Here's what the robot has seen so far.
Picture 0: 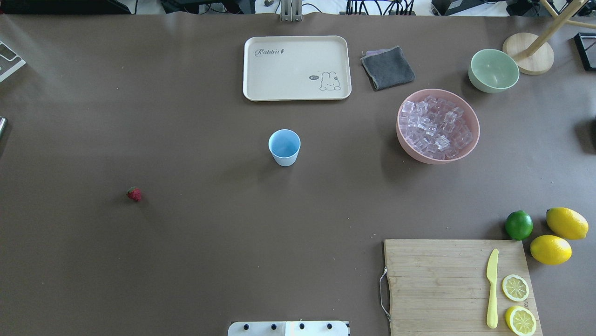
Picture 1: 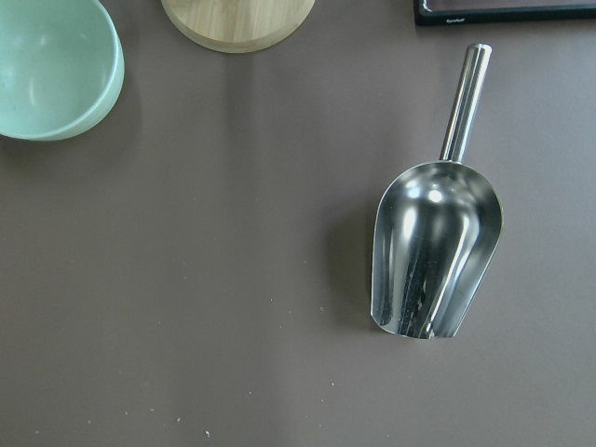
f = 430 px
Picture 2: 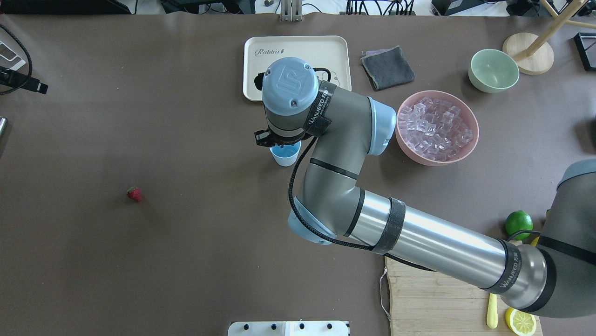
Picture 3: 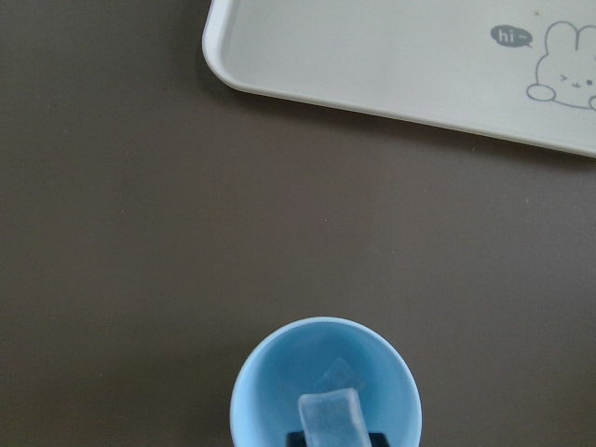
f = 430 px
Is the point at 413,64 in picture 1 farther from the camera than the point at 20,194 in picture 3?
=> yes
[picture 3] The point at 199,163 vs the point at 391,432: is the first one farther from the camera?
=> yes
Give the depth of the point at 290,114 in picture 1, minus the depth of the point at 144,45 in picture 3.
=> 0.092m
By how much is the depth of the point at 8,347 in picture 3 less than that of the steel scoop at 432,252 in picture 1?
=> 0.093m
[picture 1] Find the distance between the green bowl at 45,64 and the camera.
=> 0.388m
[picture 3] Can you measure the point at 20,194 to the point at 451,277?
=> 0.279m
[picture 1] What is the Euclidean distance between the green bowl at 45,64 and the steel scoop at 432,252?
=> 0.379m
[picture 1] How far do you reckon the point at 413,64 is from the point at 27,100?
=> 0.348m
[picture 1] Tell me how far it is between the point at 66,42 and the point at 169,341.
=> 0.280m
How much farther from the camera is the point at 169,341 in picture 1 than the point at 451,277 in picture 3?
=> 0.105m
